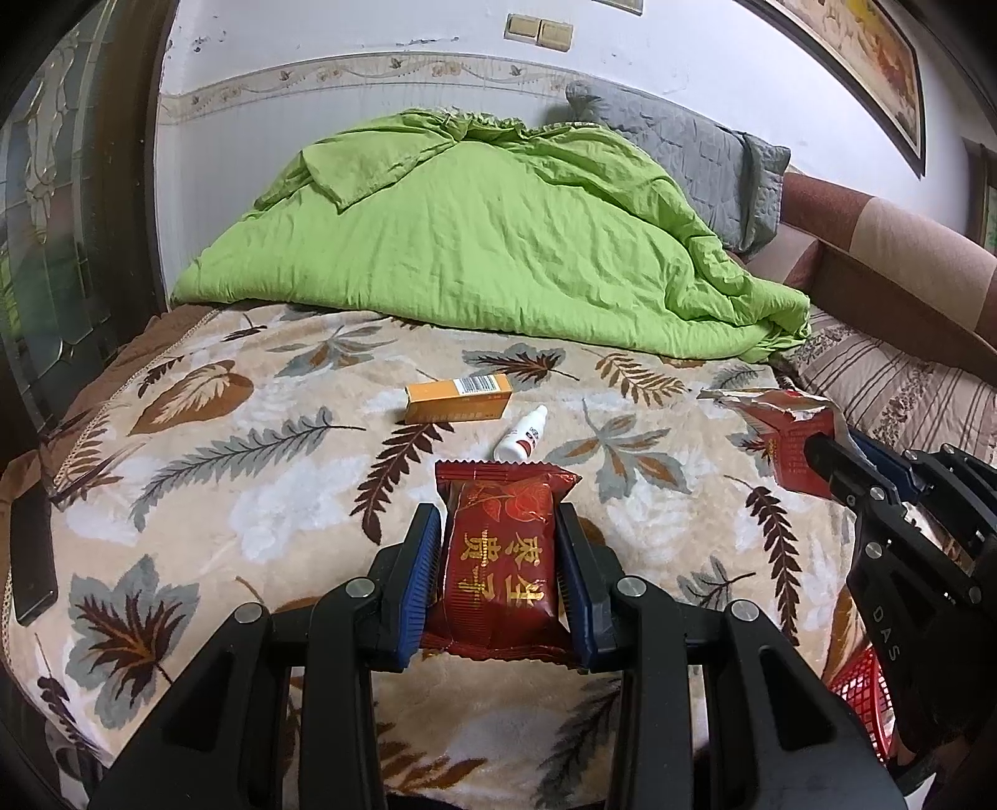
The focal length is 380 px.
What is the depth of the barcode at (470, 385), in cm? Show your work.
Actual size ≈ 4.2 cm
Opposite edges: (456, 387), (497, 382)
Size in pixels = √((497 − 456)² + (387 − 382)²) = 41 px
Depth = focal length × actual size ÷ size in pixels = 380 × 4.2 ÷ 41 = 38.9 cm
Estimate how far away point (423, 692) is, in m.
0.172
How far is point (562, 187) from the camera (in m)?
0.713
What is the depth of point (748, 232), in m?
0.822
